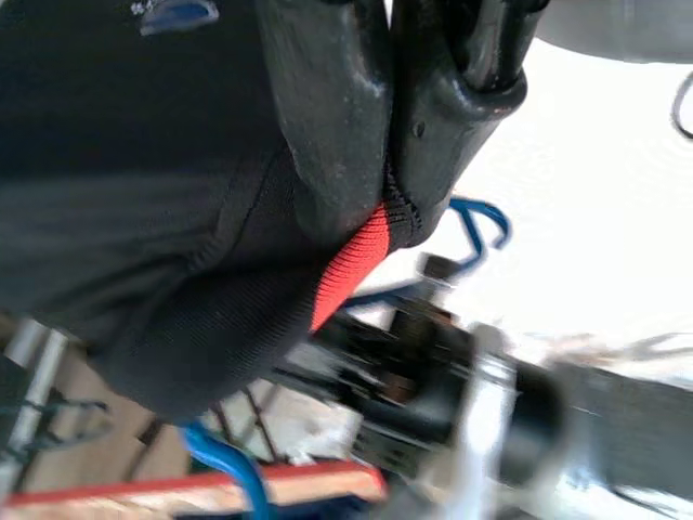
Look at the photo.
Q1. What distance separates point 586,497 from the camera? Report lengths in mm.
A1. 143 mm.

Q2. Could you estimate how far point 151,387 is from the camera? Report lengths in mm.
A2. 113 mm.

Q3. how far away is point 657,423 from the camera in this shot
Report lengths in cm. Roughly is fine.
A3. 15 cm.

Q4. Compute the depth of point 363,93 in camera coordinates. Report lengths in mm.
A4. 55 mm.

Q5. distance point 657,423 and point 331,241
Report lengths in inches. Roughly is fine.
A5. 5 in.

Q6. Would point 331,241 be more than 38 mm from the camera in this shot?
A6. Yes.

